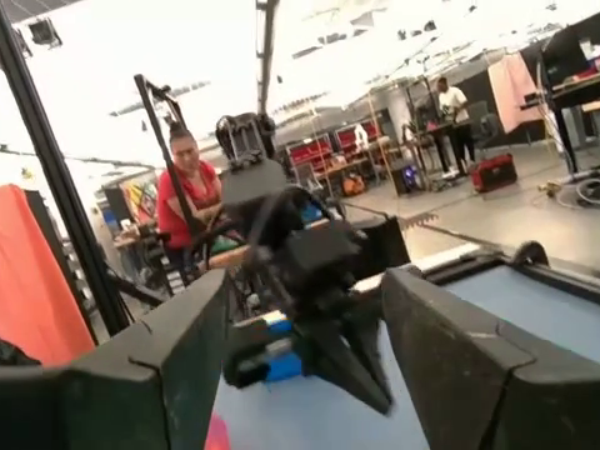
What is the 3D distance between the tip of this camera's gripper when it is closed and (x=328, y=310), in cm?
22.8

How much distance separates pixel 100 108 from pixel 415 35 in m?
4.042

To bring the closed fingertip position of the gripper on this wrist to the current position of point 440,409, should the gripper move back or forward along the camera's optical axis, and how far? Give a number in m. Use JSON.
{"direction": "back", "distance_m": 0.029}

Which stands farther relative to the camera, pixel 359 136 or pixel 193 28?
pixel 359 136

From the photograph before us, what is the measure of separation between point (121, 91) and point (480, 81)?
4.353 metres

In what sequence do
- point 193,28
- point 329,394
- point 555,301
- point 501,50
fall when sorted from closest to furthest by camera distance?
point 329,394
point 555,301
point 193,28
point 501,50

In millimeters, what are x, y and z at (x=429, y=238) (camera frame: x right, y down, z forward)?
(1224, 124, 3969)

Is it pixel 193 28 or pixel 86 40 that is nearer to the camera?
pixel 86 40

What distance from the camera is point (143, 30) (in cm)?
379.1

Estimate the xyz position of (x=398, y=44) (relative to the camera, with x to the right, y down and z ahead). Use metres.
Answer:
(1.273, -2.362, 5.384)

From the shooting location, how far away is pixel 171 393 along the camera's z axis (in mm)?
63

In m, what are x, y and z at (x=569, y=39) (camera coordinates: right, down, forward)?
(2.278, -1.575, 3.584)

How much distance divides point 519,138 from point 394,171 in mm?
1505

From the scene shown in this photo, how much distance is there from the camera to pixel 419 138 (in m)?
5.513

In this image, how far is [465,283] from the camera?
2.525 feet

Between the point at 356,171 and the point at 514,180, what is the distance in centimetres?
186.7

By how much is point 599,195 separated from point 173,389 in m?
4.359

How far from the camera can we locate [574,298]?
1.933 ft

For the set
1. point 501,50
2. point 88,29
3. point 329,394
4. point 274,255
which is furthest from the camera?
point 501,50

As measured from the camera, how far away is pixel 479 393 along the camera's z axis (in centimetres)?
6.9

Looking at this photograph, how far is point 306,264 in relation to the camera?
1.052 feet

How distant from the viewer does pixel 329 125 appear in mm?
5483

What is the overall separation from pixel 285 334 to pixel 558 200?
4459 mm

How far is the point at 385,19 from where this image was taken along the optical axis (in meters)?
5.315

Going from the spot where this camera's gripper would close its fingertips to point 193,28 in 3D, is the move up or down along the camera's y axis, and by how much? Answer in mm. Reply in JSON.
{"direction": "up", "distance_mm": 2010}

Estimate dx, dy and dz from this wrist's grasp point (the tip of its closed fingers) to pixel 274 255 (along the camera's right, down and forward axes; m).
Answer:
(-0.025, 0.008, 0.243)

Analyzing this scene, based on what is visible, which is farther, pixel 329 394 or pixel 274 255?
pixel 329 394
